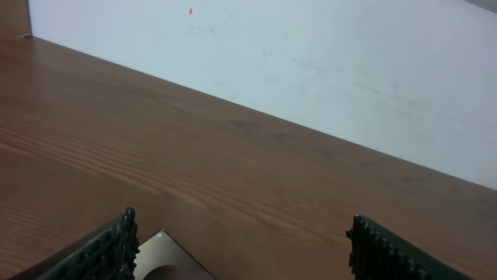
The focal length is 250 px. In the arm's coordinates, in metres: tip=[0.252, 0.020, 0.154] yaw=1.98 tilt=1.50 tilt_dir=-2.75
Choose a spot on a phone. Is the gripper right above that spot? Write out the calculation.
Phone: at (165, 261)
Going straight down, the gripper lands: below the image
Error right in the image ≈ -0.032 m
Error up in the image ≈ 0.079 m
Image right, in the arm's axes = (cos(yaw), sin(yaw)) = (cos(1.98), sin(1.98)) = (-0.398, 0.917)
Image up, in the arm's axes = (-sin(yaw), cos(yaw)) = (-0.917, -0.398)
Move = error right · image right + error up · image up = -0.032 · (-0.398, 0.917) + 0.079 · (-0.917, -0.398) = (-0.060, -0.061) m
New position = tip + move = (0.252, 0.020) + (-0.060, -0.061) = (0.192, -0.041) m
Distance to move = √((-0.060)² + (-0.061)²) = 0.086 m
Lined up (within 0.02 m)? 0.086 ≥ 0.02, so no
